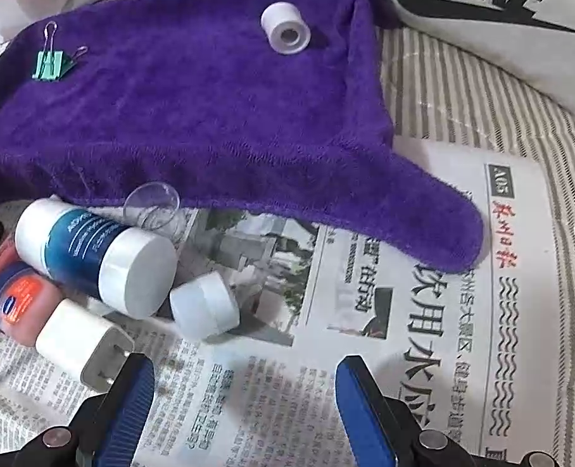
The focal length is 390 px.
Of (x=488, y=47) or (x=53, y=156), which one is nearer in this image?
(x=53, y=156)

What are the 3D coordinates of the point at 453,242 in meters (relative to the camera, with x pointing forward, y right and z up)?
(0.152, 0.069, -0.003)

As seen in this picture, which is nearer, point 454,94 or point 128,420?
point 128,420

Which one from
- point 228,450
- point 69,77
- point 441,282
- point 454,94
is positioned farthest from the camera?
point 69,77

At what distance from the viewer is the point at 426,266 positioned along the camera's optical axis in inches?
6.38

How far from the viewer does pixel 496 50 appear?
23.2 cm

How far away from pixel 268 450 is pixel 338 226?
100 mm

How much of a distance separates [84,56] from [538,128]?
371 mm

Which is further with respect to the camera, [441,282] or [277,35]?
[277,35]

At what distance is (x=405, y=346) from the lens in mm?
144

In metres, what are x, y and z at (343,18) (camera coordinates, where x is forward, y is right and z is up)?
(0.252, 0.044, 0.157)

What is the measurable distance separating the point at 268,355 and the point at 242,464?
0.144 ft

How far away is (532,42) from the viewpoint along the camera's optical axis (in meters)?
0.205

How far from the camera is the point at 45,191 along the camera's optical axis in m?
0.193

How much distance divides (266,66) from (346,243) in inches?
5.73

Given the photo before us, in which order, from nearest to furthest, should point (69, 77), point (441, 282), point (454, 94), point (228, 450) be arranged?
point (228, 450), point (441, 282), point (454, 94), point (69, 77)

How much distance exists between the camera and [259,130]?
21.2 cm

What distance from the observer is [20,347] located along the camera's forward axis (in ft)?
0.495

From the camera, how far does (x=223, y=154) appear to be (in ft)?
0.519

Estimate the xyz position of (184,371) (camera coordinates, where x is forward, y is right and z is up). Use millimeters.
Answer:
(144, -40, -55)

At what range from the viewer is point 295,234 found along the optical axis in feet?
0.584

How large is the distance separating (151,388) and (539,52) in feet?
0.972

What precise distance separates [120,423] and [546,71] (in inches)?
12.11
